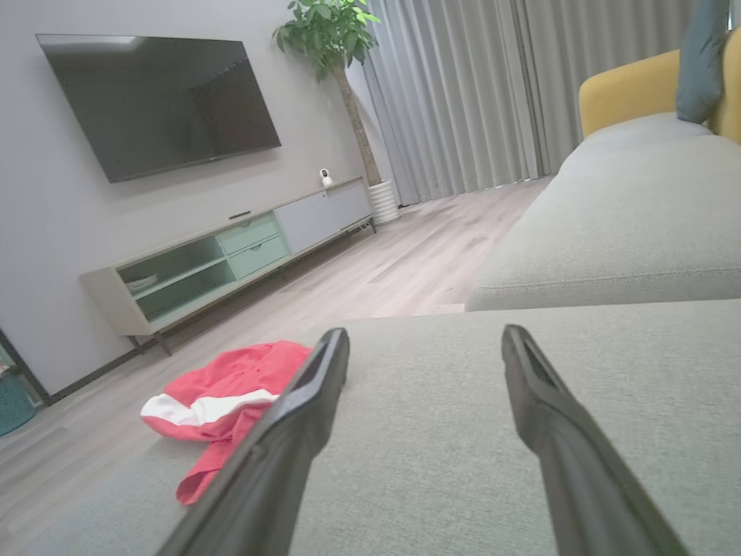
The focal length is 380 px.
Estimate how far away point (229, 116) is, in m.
2.429
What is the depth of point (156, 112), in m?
2.057
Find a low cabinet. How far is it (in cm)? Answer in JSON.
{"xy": [235, 255], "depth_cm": 218.3}
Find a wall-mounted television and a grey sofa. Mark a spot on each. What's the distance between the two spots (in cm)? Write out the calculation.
Wall-mounted television: at (158, 100), depth ≈ 206.5 cm
Grey sofa: at (660, 223), depth ≈ 59.2 cm
Gap across the image ≈ 210.3 cm
Depth gap = 206.5 - 59.2 = 147.3 cm
Distance = √(gap across the image² + depth gap²) = √(210.3² + 147.3²) = 256.8 cm
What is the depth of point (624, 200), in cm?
73.5
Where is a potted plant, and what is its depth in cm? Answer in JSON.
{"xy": [327, 31], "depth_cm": 291.0}
